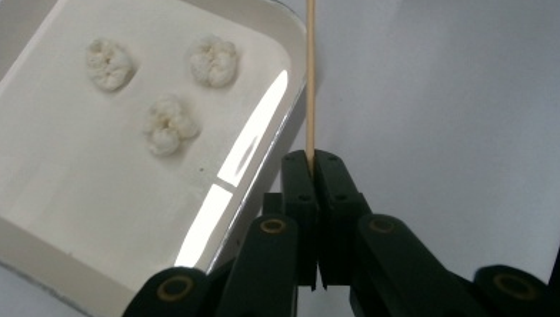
[request] Please estimate how far the point at [283, 104] lies from the point at [547, 80]. (Unit: inches) No need to be exact. Tell me briefly.
[reply] Going straight from the point at [283, 104] to the point at [547, 80] covers 5in.
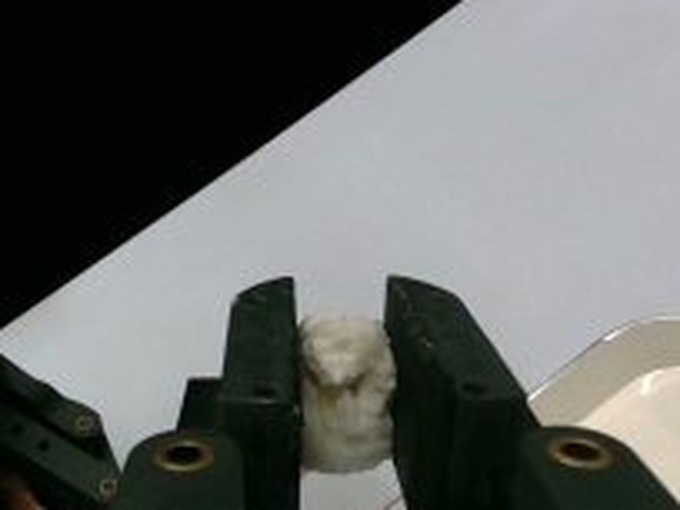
[request] Please estimate how far the point at [425, 381] lies from the point at [465, 111]. (Unit: inches) No need to be exact. Tell me briefly.
[reply] Going straight from the point at [425, 381] to the point at [465, 111] covers 15in.
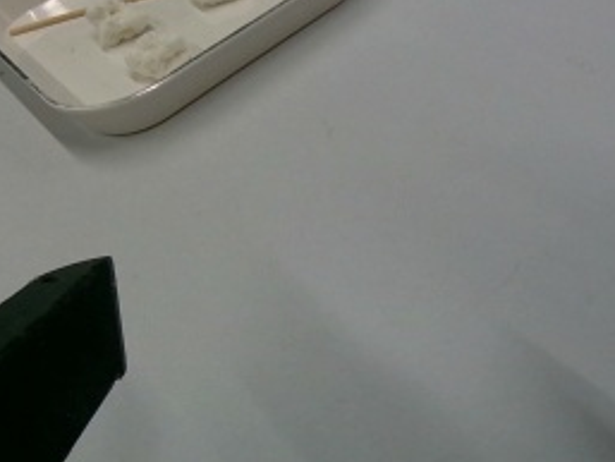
[request] Please estimate how far the point at [508, 305] lies from the point at [372, 458]. (Unit: inches) No need to be exact. Tell me briefly.
[reply] Going straight from the point at [508, 305] to the point at [372, 458] covers 2in.
